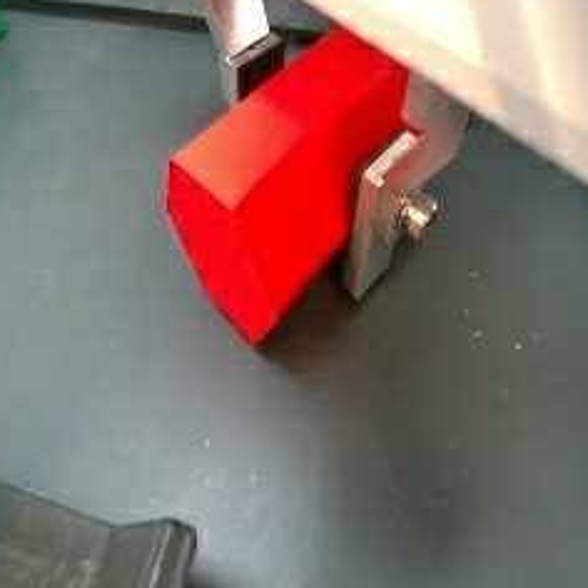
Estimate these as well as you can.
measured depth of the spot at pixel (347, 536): 10.5 cm
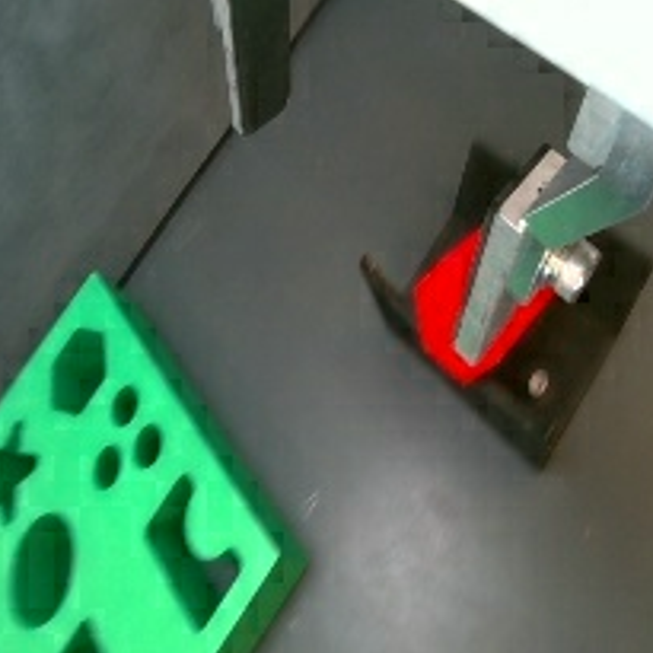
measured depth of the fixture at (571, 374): 29.6 cm
